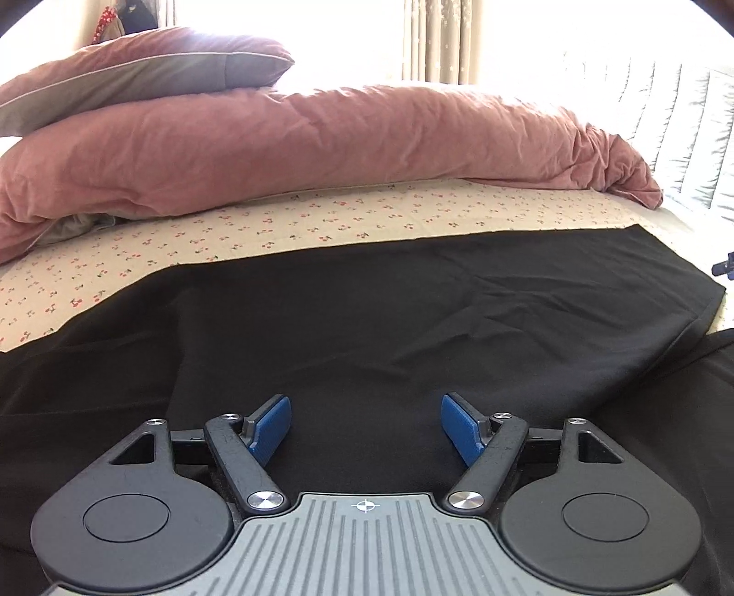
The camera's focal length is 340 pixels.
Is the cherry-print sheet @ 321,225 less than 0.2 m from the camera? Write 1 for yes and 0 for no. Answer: 0
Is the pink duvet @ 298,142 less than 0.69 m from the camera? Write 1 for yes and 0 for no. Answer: 1
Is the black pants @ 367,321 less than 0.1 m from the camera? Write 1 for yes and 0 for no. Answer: 0
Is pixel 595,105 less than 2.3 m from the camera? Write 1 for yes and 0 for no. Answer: 1
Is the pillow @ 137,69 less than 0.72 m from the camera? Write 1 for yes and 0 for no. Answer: 1
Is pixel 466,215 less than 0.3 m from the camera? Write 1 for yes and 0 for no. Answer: 0
